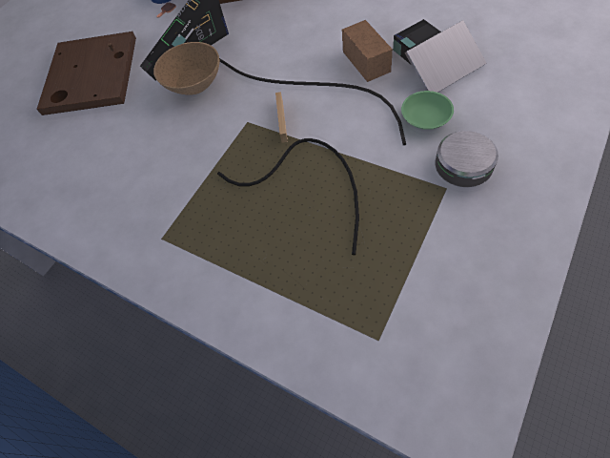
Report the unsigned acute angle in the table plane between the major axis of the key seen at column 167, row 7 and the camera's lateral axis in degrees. 55
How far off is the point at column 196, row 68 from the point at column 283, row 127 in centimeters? 25.0
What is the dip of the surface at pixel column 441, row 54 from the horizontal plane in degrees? 33
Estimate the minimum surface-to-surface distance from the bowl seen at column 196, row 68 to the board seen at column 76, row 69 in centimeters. 7.9
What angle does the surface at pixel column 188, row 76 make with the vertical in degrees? 89
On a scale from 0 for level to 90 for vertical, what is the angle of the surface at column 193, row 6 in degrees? 24
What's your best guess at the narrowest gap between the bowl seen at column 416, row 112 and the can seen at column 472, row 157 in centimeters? 2.9
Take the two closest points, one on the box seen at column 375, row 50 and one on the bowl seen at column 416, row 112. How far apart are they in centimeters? 8.1
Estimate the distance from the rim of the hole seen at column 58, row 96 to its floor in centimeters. 1.6
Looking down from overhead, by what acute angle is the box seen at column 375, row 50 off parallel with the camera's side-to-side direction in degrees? 65
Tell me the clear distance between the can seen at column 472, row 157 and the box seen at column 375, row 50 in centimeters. 19.2
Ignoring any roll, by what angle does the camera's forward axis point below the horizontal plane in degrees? 59
